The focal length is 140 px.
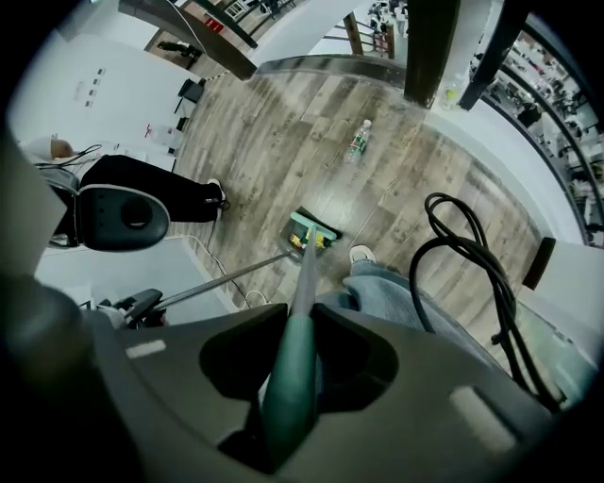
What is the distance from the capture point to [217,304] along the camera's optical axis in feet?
3.729

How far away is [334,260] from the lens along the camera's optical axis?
748 mm

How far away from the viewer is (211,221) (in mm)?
1203

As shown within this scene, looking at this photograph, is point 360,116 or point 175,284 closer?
point 360,116

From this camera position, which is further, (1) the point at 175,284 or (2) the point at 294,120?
(1) the point at 175,284

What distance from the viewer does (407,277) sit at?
0.590 m

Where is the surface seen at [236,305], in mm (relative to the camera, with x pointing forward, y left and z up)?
(1175, 609, -629)

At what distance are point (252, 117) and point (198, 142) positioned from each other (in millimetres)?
918

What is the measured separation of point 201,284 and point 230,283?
366mm

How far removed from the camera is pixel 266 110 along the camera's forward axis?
83.8cm

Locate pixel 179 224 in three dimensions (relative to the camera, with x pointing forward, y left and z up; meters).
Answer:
(1.580, 1.659, 0.161)

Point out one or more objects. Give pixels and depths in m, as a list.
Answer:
- bottle [358,140]: 0.567 m

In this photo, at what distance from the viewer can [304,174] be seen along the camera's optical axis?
77.1cm

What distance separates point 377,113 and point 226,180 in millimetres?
1148

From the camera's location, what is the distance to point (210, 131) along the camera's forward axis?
3.791ft

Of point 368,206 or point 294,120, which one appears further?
point 294,120

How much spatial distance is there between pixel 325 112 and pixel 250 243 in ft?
3.222

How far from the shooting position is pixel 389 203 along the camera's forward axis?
0.603m
